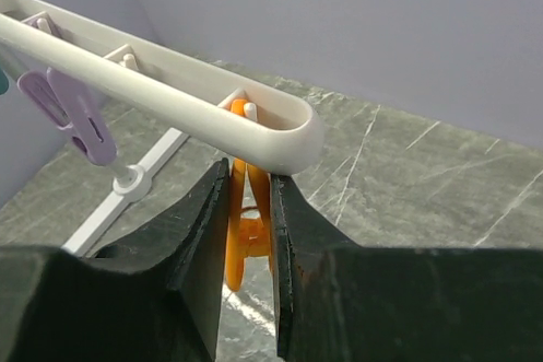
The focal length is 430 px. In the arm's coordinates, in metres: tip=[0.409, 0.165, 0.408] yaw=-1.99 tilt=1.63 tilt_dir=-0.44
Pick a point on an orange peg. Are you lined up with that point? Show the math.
Orange peg: pixel (248, 242)
Going straight down, the gripper lands at: (249, 172)
Gap right in the picture ≈ -0.003 m
Gap up in the picture ≈ -0.020 m
Picture right, in the arm's axes = (cos(yaw), sin(yaw)) = (cos(-1.99), sin(-1.99)) = (-0.407, -0.913)
Picture up, in the arm's axes = (-sin(yaw), cos(yaw)) = (0.913, -0.407)
Move = gap right · picture right + gap up · picture up = -0.003 · (-0.407, -0.913) + (-0.020) · (0.913, -0.407) = (-0.017, 0.011) m
Goal = tip + move = (0.409, 0.165) + (-0.017, 0.011) = (0.392, 0.176) m
Length of the move = √((-0.017)² + 0.011²) = 0.02025 m
Lined up (within 0.02 m)? 0.02025 ≥ 0.02, so no
